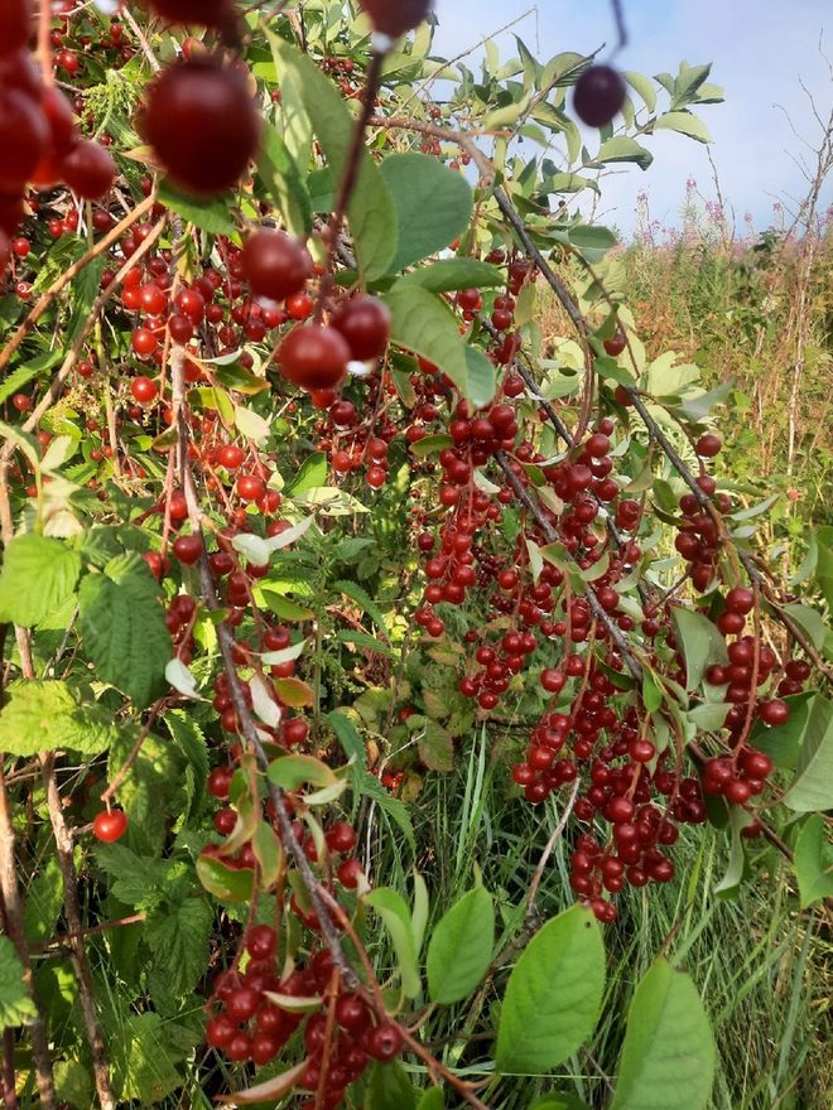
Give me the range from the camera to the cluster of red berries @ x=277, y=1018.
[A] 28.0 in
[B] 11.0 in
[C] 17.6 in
[B]

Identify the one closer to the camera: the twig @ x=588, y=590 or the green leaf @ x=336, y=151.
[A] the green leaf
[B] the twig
[A]

